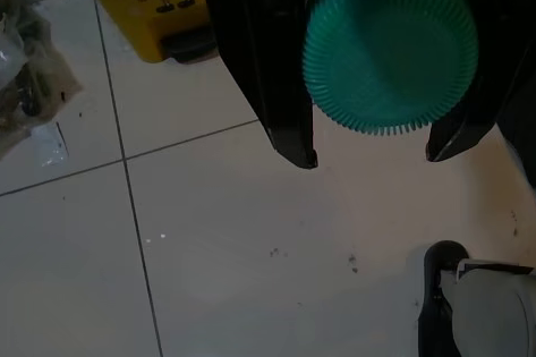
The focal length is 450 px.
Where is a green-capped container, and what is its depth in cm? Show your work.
Location: (391, 39)
Opposite edges: (305, 32), (477, 32)
Size in the image = 477 - 305 = 172 px
Real size ~ 2.6 cm
Distance from the camera = focal length * real size / size in the image = 450 * 2.6 / 172 = 6.8 cm
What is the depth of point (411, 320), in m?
0.606
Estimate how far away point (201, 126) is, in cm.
67.0
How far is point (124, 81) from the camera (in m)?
0.687
